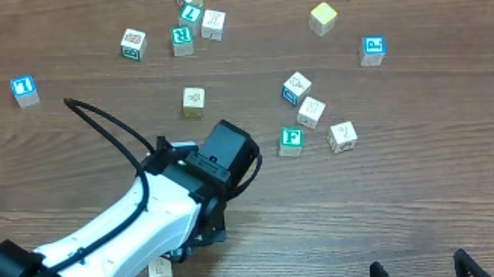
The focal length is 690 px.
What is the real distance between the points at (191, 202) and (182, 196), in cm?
1.0
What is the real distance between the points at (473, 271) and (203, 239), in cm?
30.2
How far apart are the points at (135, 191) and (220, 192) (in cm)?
10.5
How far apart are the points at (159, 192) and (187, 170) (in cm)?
5.4
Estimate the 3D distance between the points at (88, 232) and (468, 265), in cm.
43.1
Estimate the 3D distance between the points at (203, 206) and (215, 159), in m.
0.090
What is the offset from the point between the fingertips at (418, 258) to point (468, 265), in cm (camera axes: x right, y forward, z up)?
5.2, -0.7, -0.8
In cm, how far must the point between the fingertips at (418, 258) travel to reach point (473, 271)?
5.8
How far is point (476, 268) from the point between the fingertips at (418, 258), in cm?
5.9
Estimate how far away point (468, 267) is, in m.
0.745
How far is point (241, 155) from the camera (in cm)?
73.4
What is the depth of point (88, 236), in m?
0.532
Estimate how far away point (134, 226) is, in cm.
55.9
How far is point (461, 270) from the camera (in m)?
0.760
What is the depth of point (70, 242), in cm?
52.1
